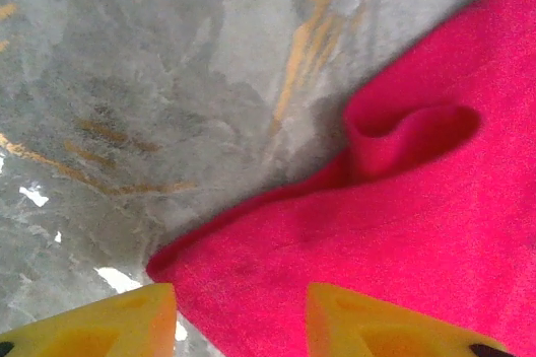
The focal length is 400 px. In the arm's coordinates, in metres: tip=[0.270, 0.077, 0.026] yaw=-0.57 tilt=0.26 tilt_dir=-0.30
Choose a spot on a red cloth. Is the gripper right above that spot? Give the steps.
Red cloth: at (428, 218)
Spot straight below the gripper: (229, 276)
Gap right in the picture ≈ 0.053 m
Gap up in the picture ≈ 0.012 m
Picture right, in the arm's axes = (cos(yaw), sin(yaw)) = (cos(-0.57), sin(-0.57)) = (0.842, -0.540)
Picture up, in the arm's axes = (-sin(yaw), cos(yaw)) = (0.540, 0.842)
Move = gap right × picture right + gap up × picture up = 0.053 × (0.842, -0.540) + 0.012 × (0.540, 0.842) = (0.051, -0.019) m
Target = tip + move = (0.270, 0.077) + (0.051, -0.019) = (0.321, 0.058) m
Length of the move = √(0.051² + (-0.019)²) = 0.054 m
Lined up (within 0.02 m)? 0.054 ≥ 0.02, so no
